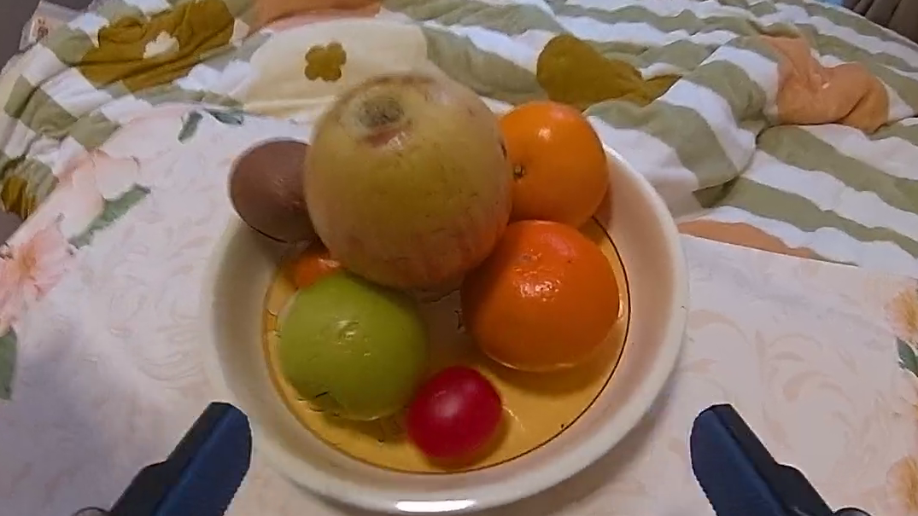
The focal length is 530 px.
If you crop this photo from the bottom edge upward, is the large yellow-brown apple at 406,166 the last of the two to be cut away, compared with the small orange fruit at 540,304? Yes.
Could the robot's hand more easily wrap fully around the red tomato at 454,416 than around the large yellow-brown apple at 406,166? Yes.
With y growing downward, would a filter keeping objects whose y is smaller than the y of the large yellow-brown apple at 406,166 keep the red tomato at 454,416? No.
If held right in front of the wrist camera, which would block less of the view, the red tomato at 454,416 or the large yellow-brown apple at 406,166? The red tomato.
